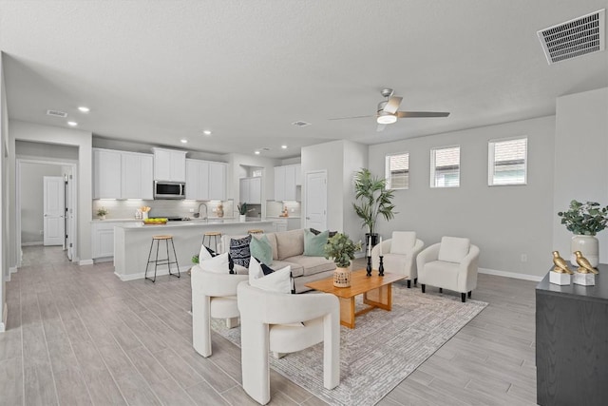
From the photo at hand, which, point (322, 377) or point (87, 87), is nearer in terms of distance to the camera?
point (322, 377)

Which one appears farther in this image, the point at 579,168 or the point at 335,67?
the point at 579,168

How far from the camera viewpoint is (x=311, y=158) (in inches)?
318

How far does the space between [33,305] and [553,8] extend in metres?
6.49

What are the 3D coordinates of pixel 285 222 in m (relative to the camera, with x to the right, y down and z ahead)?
(-0.56, 0.58, 9.25)

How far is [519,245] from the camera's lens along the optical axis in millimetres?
5688

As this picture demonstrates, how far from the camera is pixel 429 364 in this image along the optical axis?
2.64 meters

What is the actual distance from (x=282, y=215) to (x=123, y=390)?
7634 millimetres

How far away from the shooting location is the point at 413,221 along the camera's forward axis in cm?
711

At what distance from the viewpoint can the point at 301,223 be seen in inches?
336

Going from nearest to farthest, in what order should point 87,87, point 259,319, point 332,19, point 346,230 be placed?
point 259,319 → point 332,19 → point 87,87 → point 346,230

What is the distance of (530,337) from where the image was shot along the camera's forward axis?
124 inches

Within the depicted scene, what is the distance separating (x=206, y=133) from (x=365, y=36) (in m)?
4.85

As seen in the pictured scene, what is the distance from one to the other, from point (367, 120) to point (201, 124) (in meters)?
3.19

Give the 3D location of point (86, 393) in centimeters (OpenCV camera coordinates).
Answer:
(-159, 139, 223)

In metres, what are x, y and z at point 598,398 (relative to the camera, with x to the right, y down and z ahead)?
(1.77, 1.17, 1.83)

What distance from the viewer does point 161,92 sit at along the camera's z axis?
13.9 feet

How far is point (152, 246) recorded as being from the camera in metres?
5.77

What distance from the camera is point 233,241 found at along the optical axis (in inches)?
164

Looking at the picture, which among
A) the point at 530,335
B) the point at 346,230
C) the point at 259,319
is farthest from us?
the point at 346,230

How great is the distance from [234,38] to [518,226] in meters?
5.81

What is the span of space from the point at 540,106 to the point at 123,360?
637 centimetres

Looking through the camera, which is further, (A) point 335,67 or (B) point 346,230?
(B) point 346,230
